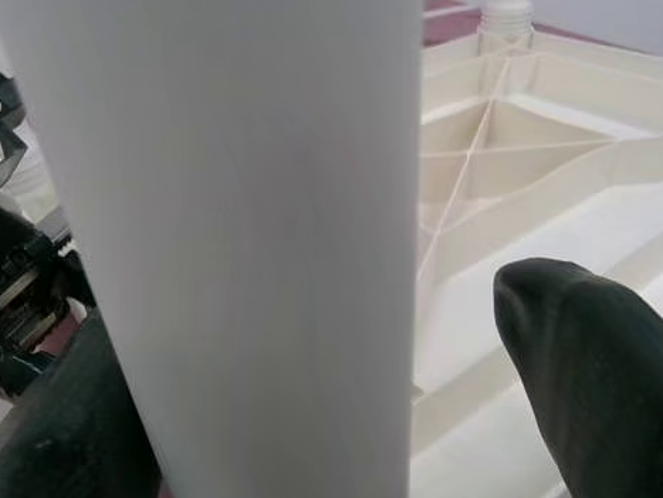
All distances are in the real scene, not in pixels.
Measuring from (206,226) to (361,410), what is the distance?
0.030 meters

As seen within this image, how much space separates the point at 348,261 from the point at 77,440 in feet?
0.113

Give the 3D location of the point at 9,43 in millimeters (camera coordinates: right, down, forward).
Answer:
(-36, -23, 62)

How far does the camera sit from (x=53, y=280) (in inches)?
7.48

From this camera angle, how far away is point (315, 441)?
67 millimetres

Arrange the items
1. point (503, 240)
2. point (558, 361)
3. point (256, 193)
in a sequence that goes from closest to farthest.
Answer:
point (256, 193) → point (558, 361) → point (503, 240)

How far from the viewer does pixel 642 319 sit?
0.242 ft

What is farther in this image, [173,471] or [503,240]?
[503,240]

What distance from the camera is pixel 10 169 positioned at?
0.510 ft

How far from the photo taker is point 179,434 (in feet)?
0.216

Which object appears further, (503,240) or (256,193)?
(503,240)

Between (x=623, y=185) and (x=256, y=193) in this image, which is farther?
(x=623, y=185)

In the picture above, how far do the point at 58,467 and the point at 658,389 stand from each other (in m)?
0.065

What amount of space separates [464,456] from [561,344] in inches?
4.70

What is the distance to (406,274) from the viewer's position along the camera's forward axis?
0.065 m

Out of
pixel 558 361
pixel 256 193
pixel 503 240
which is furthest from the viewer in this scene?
pixel 503 240

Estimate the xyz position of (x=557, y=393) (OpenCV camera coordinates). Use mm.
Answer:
(32, 20, 83)

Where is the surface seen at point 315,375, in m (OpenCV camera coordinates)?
(-0.002, 0.014, 0.062)

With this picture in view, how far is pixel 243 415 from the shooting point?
6.3cm

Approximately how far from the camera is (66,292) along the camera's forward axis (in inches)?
7.69

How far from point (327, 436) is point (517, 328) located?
4.1 centimetres

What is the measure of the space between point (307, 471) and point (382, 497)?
16 millimetres

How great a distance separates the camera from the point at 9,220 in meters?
0.176
